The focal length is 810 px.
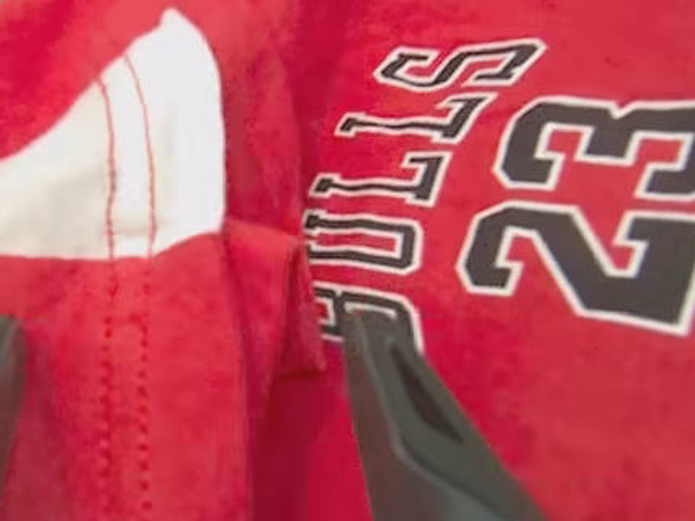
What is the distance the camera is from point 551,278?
0.12 m

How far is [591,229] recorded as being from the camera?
4.67 inches

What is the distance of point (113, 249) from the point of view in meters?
0.11

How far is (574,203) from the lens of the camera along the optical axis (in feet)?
0.40

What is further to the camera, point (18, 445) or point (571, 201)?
point (571, 201)

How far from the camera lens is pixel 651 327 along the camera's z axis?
0.357 ft

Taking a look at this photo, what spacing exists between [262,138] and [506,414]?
0.05 metres

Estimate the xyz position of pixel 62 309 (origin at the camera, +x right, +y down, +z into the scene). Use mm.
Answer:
(-37, 7, 103)

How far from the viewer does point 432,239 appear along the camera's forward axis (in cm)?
12.7

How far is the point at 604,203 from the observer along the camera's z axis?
121mm

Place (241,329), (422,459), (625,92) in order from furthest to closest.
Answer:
(625,92) > (241,329) > (422,459)

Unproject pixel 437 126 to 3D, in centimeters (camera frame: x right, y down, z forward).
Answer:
(1.4, -2.1, 13.7)

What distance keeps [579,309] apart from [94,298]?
6.3cm

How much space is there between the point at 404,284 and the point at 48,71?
3.37 inches

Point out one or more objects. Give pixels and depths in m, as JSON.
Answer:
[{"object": "red fabric", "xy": [152, 471], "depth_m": 0.096}]

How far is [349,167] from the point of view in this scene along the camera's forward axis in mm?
138

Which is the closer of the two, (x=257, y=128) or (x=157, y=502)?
(x=157, y=502)

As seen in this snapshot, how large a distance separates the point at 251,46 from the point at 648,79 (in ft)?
0.19
